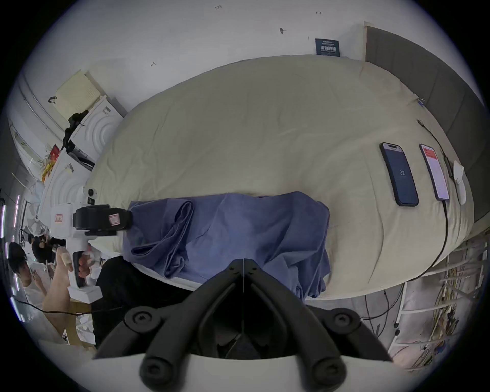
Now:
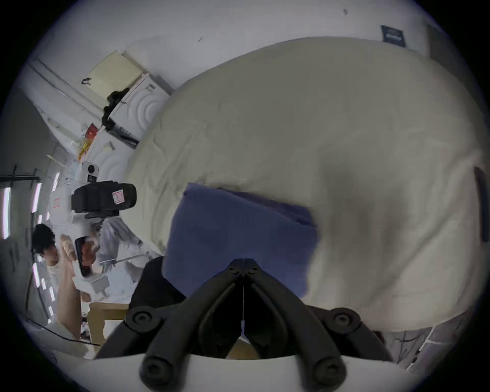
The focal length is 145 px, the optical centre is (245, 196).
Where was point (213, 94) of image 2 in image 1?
[153, 123]
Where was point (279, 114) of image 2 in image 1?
[188, 141]
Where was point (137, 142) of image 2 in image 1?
[93, 164]
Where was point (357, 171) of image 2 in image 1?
[225, 173]
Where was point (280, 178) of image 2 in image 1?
[180, 185]
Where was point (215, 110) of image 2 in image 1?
[151, 138]
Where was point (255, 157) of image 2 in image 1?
[169, 173]
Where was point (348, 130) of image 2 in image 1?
[227, 145]
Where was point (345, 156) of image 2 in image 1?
[220, 164]
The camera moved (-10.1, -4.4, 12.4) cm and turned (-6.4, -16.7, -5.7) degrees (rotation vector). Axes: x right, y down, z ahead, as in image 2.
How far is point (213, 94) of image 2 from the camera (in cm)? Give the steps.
Match in image 1: (153, 123)
Lens distortion: too large to triangulate
Depth by eye ≈ 45.0 cm
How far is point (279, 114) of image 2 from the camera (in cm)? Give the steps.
Match in image 1: (188, 141)
Lens distortion: too large to triangulate
Depth by eye ≈ 25.5 cm
